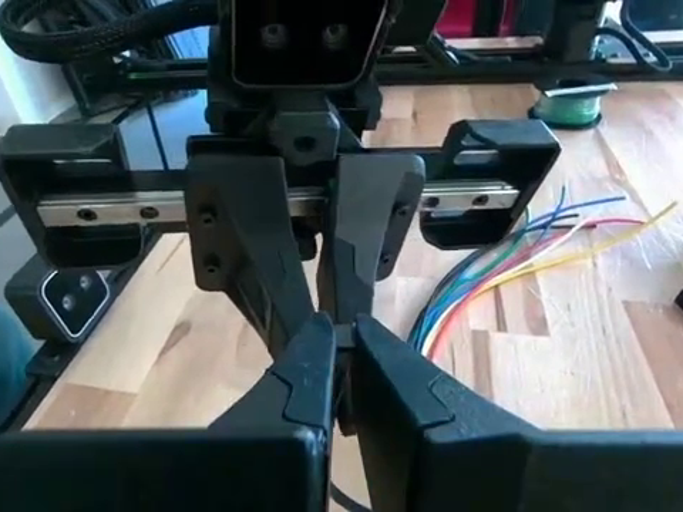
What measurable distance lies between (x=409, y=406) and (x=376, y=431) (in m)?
0.015

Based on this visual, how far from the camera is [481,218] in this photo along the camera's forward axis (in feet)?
0.653

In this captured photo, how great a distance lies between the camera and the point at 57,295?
247 mm

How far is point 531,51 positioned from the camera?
0.577 meters

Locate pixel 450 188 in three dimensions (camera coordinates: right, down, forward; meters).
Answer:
(0.039, -0.025, 0.172)

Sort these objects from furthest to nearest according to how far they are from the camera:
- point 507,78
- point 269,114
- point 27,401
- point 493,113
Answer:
point 507,78 > point 493,113 > point 27,401 > point 269,114

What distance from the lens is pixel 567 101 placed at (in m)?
0.458

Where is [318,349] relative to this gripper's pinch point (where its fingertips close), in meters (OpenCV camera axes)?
(-0.005, -0.002, -0.027)

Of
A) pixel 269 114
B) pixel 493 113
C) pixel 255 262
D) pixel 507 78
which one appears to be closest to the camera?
pixel 255 262

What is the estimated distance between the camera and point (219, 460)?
0.107 ft

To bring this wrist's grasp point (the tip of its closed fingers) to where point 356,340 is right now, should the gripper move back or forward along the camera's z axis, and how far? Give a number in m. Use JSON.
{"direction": "back", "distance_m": 0.021}

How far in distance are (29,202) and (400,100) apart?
471mm

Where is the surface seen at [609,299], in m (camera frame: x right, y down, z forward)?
(0.157, 0.026, 0.286)

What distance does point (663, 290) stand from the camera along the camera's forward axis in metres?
0.290

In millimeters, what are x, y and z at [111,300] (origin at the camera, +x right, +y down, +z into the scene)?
(-153, 30, 293)

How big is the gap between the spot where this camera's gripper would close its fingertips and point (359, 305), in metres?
0.019

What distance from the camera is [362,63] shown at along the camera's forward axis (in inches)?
5.92

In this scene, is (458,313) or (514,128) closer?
(514,128)

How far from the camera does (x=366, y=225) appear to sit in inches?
5.48

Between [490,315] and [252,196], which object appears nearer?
[252,196]

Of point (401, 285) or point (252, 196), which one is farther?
point (401, 285)

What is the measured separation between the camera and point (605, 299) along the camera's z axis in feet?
0.940

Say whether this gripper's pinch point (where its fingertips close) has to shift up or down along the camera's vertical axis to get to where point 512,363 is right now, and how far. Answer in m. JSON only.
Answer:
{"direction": "down", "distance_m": 0.038}

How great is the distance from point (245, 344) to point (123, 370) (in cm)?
7.2

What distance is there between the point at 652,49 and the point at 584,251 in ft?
1.117

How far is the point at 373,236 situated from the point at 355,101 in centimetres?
5.0

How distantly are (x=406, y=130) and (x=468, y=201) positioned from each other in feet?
1.067
